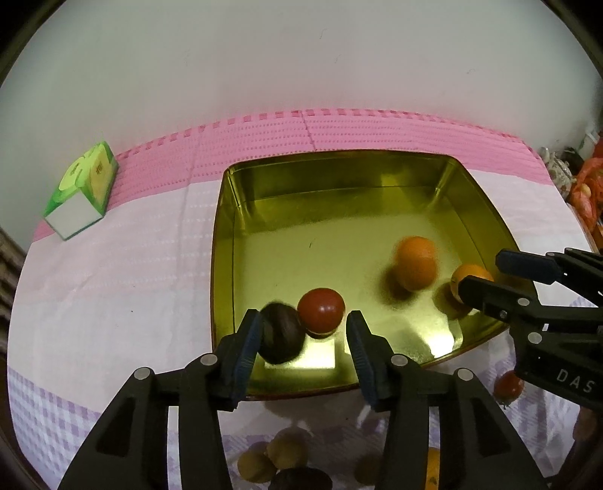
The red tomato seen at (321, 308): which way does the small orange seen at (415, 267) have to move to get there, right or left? left
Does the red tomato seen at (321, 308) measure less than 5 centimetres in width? yes
